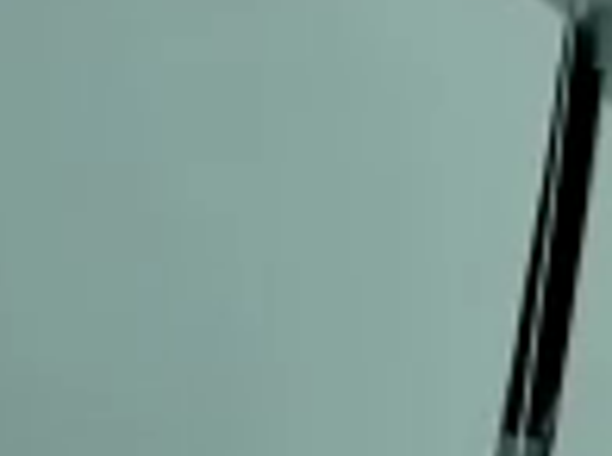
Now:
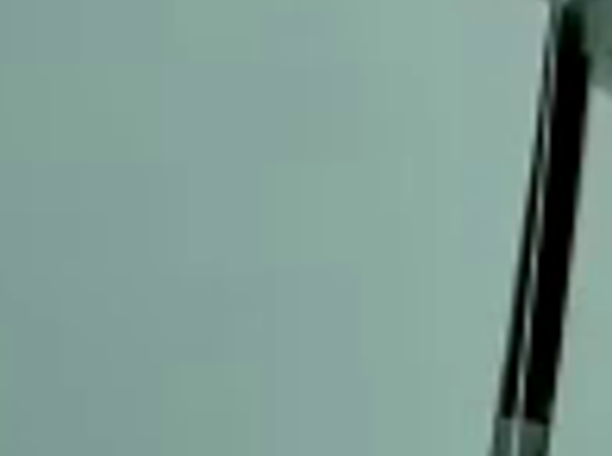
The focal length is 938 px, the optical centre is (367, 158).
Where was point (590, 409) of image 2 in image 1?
[591, 425]
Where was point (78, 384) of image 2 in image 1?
[85, 383]
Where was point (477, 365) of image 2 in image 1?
[481, 377]
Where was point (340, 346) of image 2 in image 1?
[347, 354]
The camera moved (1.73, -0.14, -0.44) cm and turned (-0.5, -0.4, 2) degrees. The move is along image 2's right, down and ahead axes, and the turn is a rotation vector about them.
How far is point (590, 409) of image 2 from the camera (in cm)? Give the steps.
Match in image 1: (591, 425)
Lens distortion: too large to triangulate
Depth by eye ≈ 110.3 cm
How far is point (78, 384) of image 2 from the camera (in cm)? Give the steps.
Match in image 1: (85, 383)
Lens distortion: too large to triangulate
Depth by eye ≈ 64.4 cm
